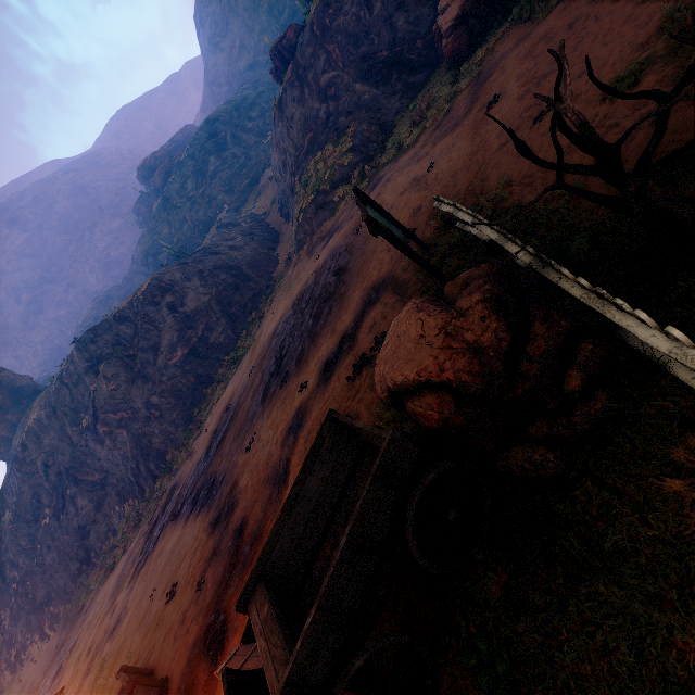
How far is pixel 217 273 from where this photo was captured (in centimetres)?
3334

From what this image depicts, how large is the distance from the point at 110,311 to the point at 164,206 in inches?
897

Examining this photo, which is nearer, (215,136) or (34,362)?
(215,136)

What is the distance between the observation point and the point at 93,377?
34969mm

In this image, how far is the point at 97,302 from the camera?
68.3 meters

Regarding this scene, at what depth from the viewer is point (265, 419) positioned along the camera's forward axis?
42.7 ft

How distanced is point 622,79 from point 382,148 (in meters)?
15.3

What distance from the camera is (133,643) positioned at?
1257 centimetres

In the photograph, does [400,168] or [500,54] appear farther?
[400,168]

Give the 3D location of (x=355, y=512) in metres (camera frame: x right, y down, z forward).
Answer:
(0.08, 1.57, 3.32)

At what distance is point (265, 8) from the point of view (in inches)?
2379

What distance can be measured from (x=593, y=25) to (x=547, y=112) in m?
2.39

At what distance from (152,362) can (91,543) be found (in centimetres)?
1843

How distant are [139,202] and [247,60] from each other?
112 feet

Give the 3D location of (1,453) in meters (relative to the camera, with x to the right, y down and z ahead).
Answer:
(-49.05, 15.02, 49.28)

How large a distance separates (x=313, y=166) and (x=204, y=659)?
2709cm

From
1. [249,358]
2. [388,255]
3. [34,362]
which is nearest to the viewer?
[388,255]

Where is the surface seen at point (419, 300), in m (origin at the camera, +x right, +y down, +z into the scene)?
(0.91, -0.60, 4.38)

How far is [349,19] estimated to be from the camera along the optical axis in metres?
22.8

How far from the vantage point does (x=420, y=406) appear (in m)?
3.59

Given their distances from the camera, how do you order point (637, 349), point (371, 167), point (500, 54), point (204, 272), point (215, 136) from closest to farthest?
point (637, 349), point (500, 54), point (371, 167), point (204, 272), point (215, 136)

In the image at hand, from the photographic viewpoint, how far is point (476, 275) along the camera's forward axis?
4629 millimetres
